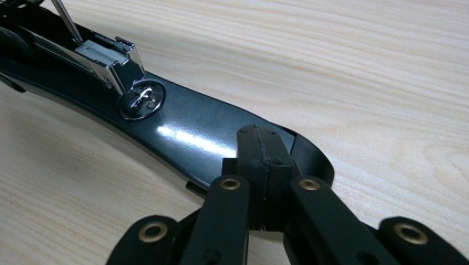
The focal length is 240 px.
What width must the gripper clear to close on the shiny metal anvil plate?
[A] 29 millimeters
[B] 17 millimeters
B
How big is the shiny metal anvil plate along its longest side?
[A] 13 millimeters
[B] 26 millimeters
B
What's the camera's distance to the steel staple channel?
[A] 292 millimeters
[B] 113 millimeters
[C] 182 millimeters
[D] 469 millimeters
B
